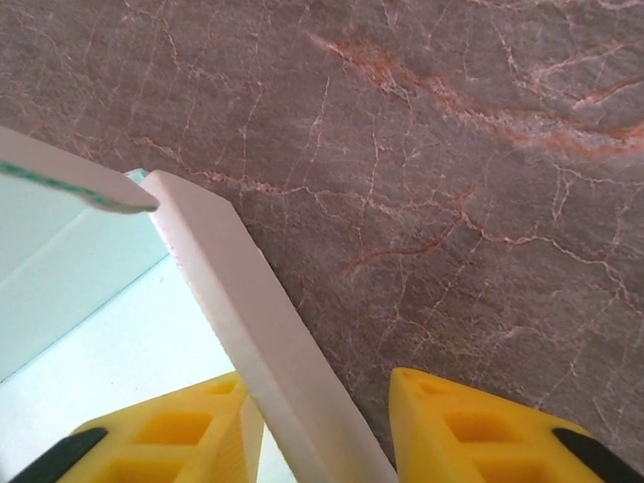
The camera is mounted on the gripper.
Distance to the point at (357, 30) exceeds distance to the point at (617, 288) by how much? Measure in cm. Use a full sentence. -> The front-to-back separation from the point at (617, 288) back to the point at (357, 30) is 2.0 cm.
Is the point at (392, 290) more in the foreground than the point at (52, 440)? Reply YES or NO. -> YES
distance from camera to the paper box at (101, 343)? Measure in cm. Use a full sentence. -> In this image, the depth of the paper box at (101, 343) is roughly 13.6 cm.
